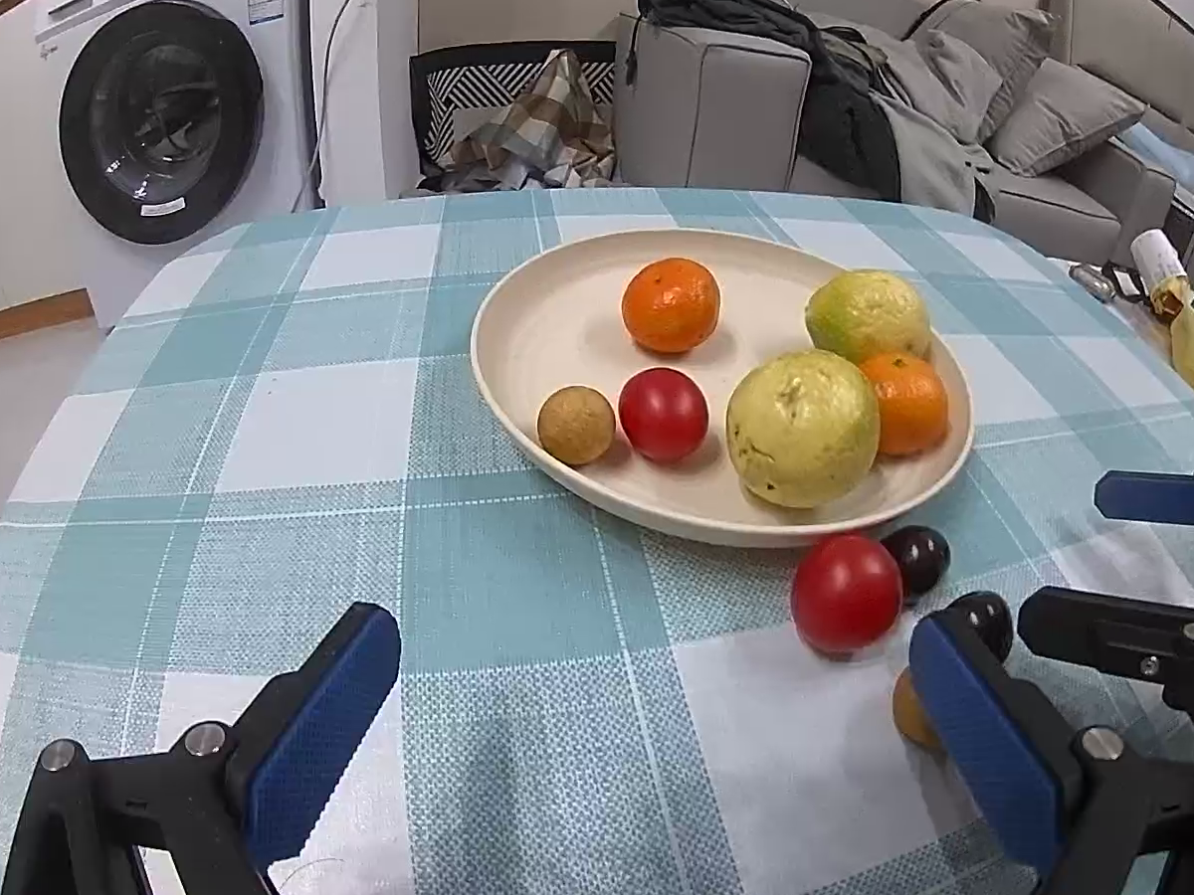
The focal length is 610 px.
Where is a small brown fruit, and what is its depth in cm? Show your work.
Position in the image: (576, 427)
Endpoints: (536, 426), (615, 426)
Size in pixels = 615 − 536 = 79 px
Actual size ≈ 2.5 cm
Depth = focal length × actual size / size in pixels = 610 × 2.5 / 79 = 19.3 cm
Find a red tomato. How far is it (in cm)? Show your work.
Position in the image: (664, 414)
Endpoints: (641, 372), (688, 459)
Size in pixels = √((688 − 641)² + (459 − 372)²) = 99 px
Actual size ≈ 3.2 cm
Depth = focal length × actual size / size in pixels = 610 × 3.2 / 99 = 19.7 cm
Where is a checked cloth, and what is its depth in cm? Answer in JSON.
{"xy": [372, 506], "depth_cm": 18.6}
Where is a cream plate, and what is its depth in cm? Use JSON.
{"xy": [551, 317], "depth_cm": 26.3}
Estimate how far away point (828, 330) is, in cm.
23.9
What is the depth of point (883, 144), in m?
0.910
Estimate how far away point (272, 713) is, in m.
0.070
